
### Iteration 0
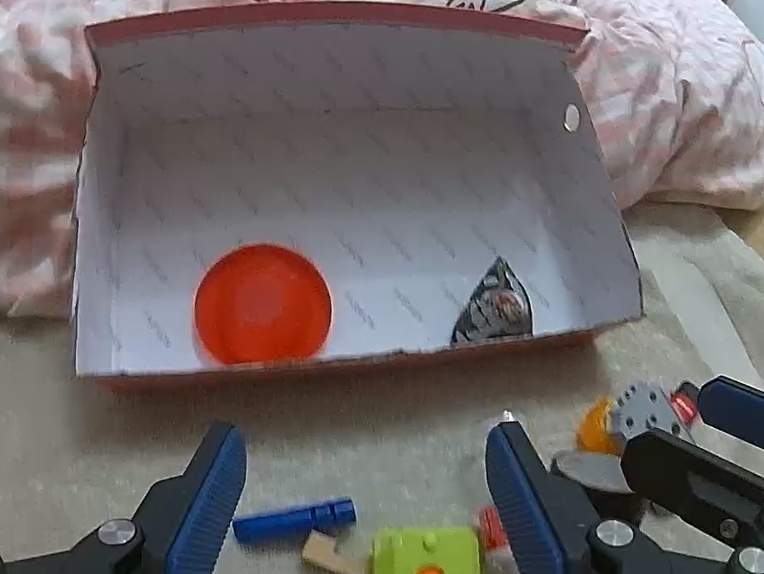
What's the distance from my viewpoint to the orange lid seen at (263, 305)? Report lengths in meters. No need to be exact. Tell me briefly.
About 0.24m.

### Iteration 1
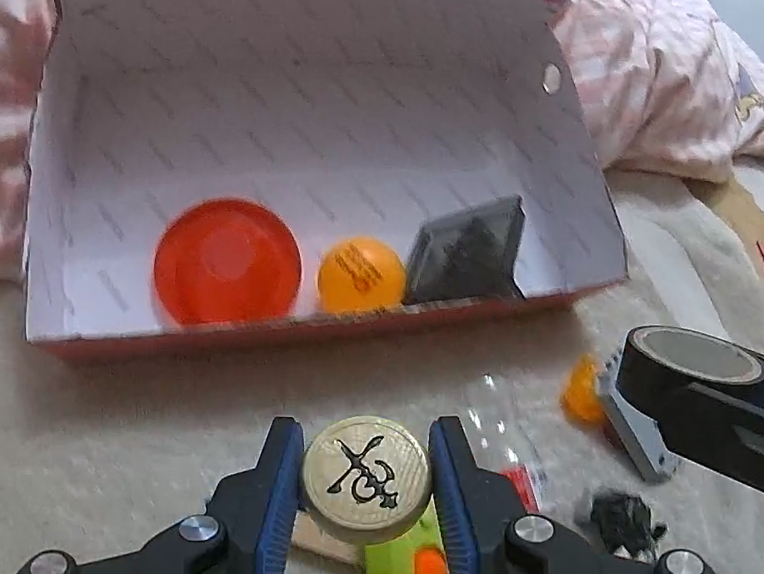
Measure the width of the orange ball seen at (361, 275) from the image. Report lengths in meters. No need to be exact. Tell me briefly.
Best guess: 0.04m.
